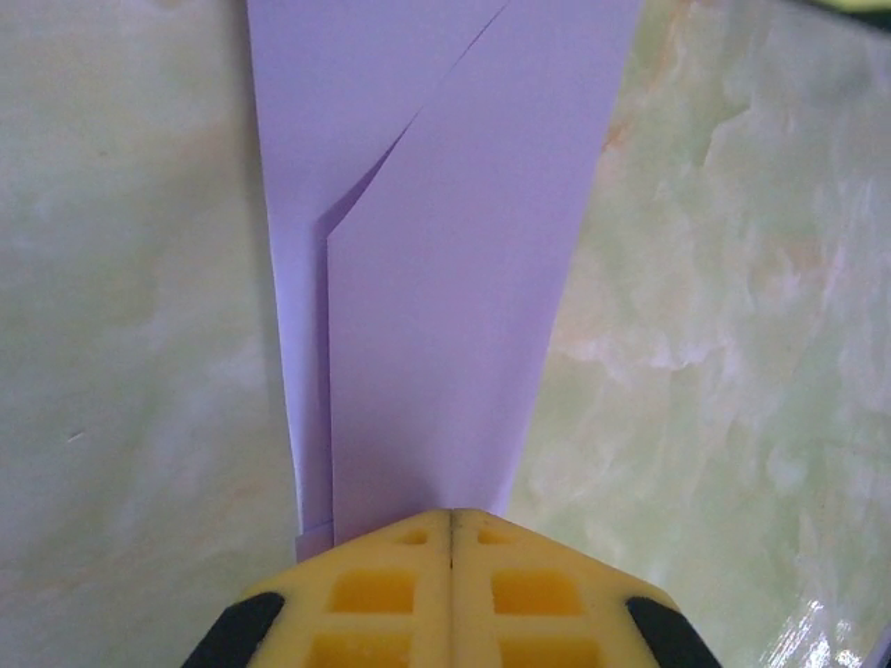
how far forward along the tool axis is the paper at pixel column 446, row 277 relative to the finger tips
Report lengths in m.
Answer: 0.017 meters
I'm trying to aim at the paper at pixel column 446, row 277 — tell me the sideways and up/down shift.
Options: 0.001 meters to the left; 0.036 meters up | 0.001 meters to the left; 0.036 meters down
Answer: 0.001 meters to the left; 0.036 meters up
